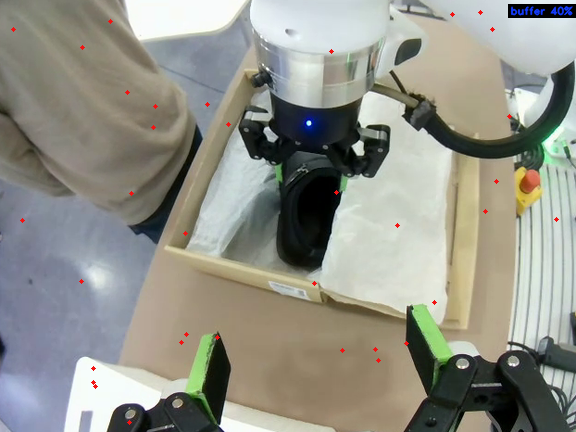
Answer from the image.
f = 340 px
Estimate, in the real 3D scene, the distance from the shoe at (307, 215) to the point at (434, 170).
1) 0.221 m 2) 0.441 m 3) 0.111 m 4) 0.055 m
1
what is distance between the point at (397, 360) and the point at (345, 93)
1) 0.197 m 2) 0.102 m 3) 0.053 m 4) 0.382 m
4
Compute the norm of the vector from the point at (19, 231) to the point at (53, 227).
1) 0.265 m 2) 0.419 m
2
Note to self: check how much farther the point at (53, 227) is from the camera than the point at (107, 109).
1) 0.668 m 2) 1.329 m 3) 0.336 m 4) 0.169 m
2
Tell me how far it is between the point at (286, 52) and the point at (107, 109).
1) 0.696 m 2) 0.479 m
2
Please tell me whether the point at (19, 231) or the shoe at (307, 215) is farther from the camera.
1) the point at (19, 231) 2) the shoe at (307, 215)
1
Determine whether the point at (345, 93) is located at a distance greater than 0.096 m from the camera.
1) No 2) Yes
2
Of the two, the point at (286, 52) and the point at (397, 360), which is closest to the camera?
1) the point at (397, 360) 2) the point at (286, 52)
2
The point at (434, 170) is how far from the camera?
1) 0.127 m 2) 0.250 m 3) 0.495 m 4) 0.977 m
3
